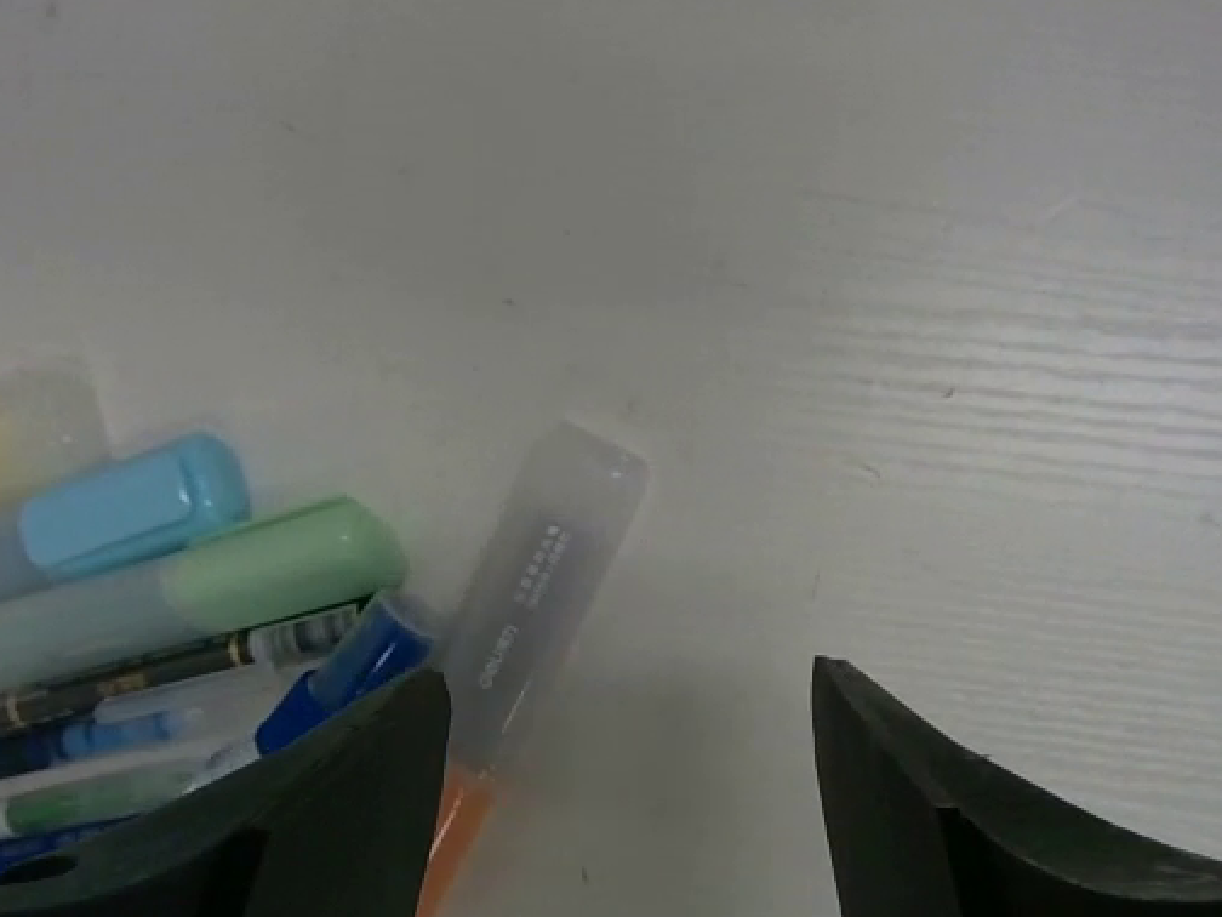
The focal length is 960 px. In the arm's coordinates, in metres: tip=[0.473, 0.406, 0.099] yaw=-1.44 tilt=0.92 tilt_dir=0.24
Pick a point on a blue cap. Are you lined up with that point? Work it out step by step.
Blue cap: at (158, 500)
Spot straight below the gripper: (678, 660)
Gap right in the image ≈ -0.109 m
Gap up in the image ≈ 0.036 m
Image right, in the arm's axes = (cos(yaw), sin(yaw)) = (cos(-1.44), sin(-1.44)) = (0.130, -0.991)
Image up, in the arm's axes = (-sin(yaw), cos(yaw)) = (0.991, 0.130)
Move = gap right * image right + gap up * image up = -0.109 * (0.130, -0.991) + 0.036 * (0.991, 0.130) = (0.022, 0.113) m
Target = tip + move = (0.473, 0.406) + (0.022, 0.113) = (0.495, 0.519) m
Length of the move = sqrt(0.022^2 + 0.113^2) = 0.115 m
Lined up (within 0.02 m)? 0.115 >= 0.02, so no
